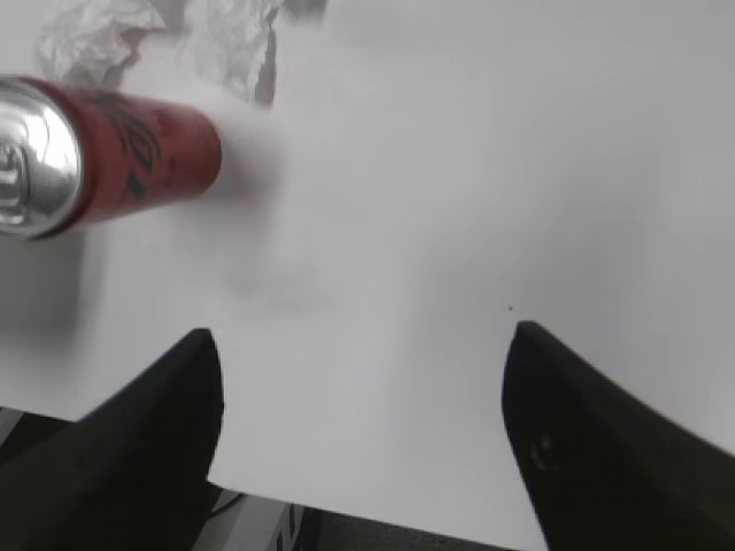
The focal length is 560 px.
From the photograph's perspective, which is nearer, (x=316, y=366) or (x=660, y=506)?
(x=660, y=506)

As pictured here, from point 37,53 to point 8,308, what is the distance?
0.150m

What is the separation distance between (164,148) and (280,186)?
9.0cm

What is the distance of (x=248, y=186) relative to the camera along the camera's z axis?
0.321 m

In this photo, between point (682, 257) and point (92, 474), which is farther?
point (682, 257)

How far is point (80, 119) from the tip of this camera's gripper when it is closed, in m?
0.129

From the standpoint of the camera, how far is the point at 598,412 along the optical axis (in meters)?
0.084

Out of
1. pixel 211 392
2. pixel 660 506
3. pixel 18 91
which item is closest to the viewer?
pixel 660 506

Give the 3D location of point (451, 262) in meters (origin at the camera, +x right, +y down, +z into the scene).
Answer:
(0.047, 0.004, 0.323)

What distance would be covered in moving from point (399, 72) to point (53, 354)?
0.868 ft

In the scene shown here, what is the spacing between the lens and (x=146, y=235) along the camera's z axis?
0.329m

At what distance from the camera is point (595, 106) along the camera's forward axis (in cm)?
30.4

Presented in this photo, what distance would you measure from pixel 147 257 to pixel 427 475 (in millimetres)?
213

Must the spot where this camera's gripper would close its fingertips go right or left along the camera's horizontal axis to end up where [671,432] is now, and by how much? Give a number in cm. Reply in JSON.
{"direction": "right", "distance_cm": 4.4}

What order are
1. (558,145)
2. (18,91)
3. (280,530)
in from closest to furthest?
(18,91) < (558,145) < (280,530)

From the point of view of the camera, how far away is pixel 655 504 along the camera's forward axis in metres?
0.065

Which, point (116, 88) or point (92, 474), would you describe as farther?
point (116, 88)

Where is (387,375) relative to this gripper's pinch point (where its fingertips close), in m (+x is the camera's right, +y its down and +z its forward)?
(0.012, 0.047, 0.216)

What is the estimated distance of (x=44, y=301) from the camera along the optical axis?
339 millimetres

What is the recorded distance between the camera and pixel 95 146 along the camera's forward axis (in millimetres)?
185

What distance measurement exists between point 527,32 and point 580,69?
0.112ft

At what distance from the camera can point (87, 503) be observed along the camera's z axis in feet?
0.218

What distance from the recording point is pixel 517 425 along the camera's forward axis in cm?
11.3

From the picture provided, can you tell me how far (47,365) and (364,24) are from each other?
0.902ft

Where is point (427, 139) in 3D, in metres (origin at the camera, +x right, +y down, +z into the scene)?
(0.032, -0.064, 0.311)

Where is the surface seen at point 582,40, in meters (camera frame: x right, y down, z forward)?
(0.112, -0.112, 0.298)

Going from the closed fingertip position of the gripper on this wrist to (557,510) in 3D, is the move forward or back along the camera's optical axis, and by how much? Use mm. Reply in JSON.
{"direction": "back", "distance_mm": 25}
